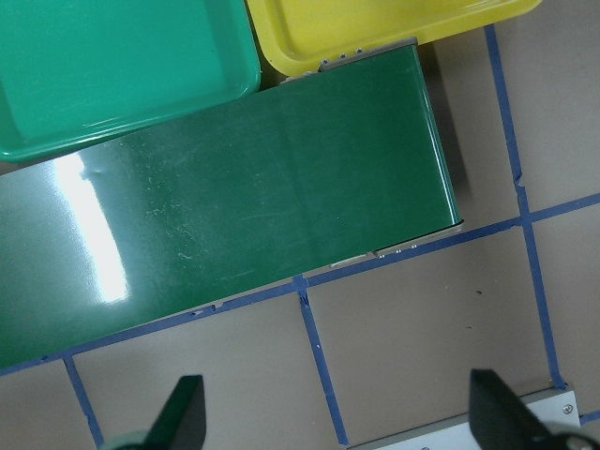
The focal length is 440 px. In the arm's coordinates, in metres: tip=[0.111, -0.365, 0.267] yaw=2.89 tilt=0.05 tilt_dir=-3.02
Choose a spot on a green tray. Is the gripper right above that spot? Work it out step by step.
Green tray: at (92, 70)
Spot straight below the gripper: (306, 272)
Error right in the picture: about -0.188 m
Error up in the picture: about 0.180 m
Picture right, in the arm's axes = (cos(yaw), sin(yaw)) = (cos(2.89), sin(2.89)) = (-0.969, 0.249)
Picture up, in the arm's axes = (-sin(yaw), cos(yaw)) = (-0.249, -0.969)
Move = error right * picture right + error up * picture up = -0.188 * (-0.969, 0.249) + 0.180 * (-0.249, -0.969) = (0.137, -0.221) m
Goal = tip + move = (0.111, -0.365) + (0.137, -0.221) = (0.248, -0.586) m
Length of the move = sqrt(0.137^2 + (-0.221)^2) = 0.260 m
Lined up (within 0.02 m)? 0.260 >= 0.02, so no
